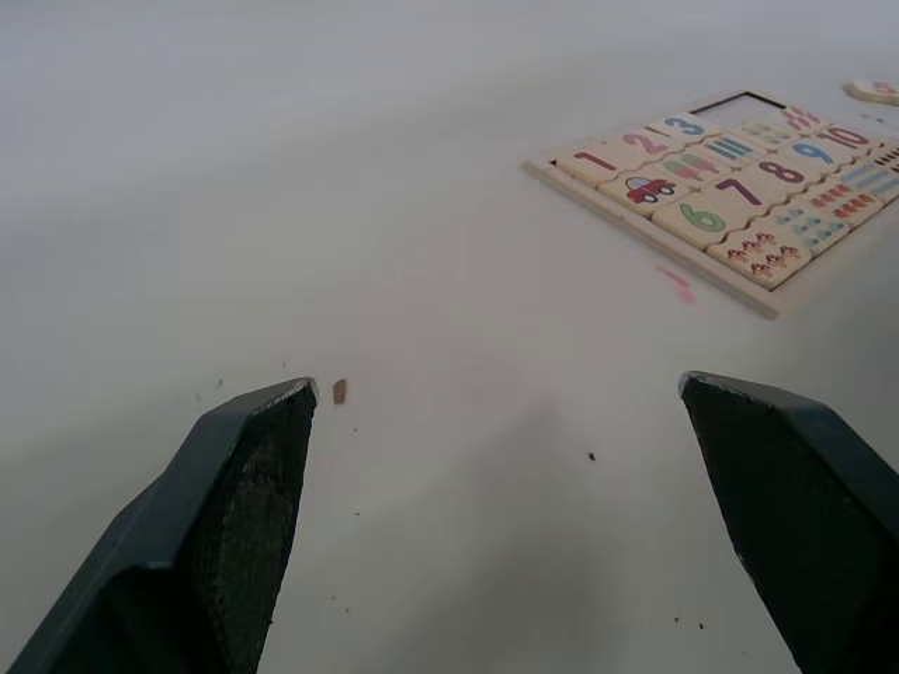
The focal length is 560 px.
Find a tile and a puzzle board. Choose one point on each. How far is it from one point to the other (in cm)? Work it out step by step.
Tile: pixel (766, 253), depth ~ 21.5 cm
Puzzle board: pixel (766, 195), depth ~ 24.8 cm
Gap in the image plane ~ 3.7 cm
Depth gap = 24.8 - 21.5 = 3.3 cm
Straight-line distance = sqrt(gap in the image plane**2 + depth gap**2) = sqrt(3.7**2 + 3.3**2) = 5.0 cm
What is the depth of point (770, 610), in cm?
7.6
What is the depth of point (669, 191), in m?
0.24
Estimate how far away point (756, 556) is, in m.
0.08
